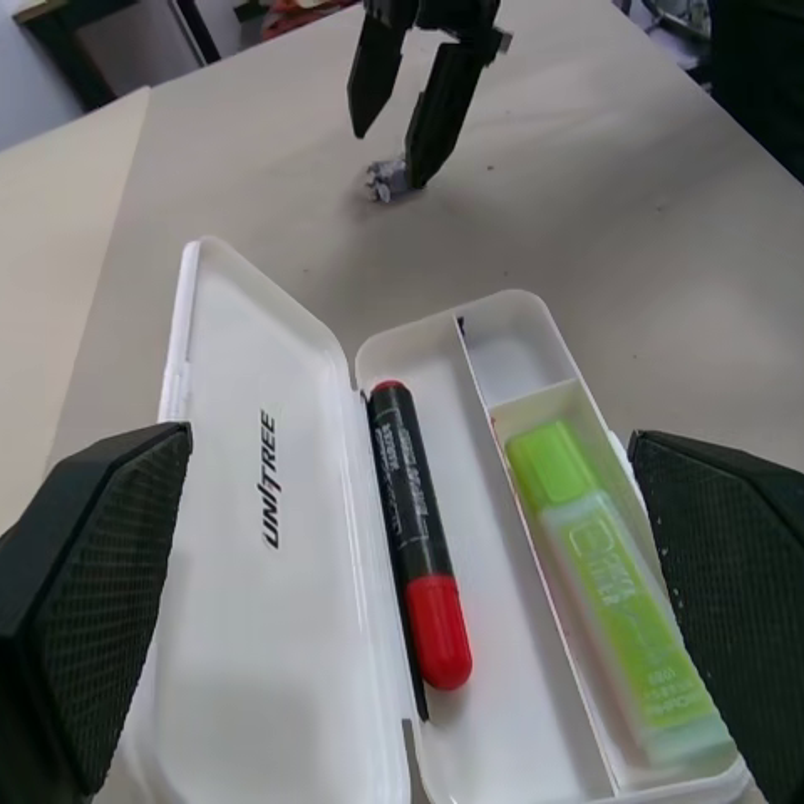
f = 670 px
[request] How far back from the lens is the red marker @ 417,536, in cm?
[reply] 22 cm
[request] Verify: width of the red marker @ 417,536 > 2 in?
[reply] no
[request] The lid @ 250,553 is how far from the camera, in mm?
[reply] 164 mm
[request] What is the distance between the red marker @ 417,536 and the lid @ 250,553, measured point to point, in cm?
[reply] 7 cm
